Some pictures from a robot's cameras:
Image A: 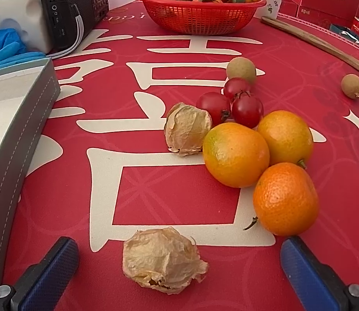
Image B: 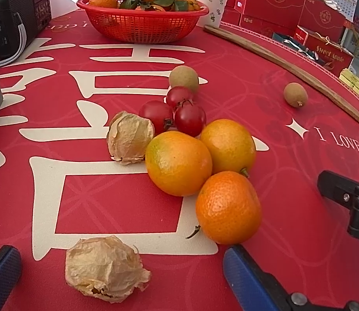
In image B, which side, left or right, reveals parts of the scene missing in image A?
right

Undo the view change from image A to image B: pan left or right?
left

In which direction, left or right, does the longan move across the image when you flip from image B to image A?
right

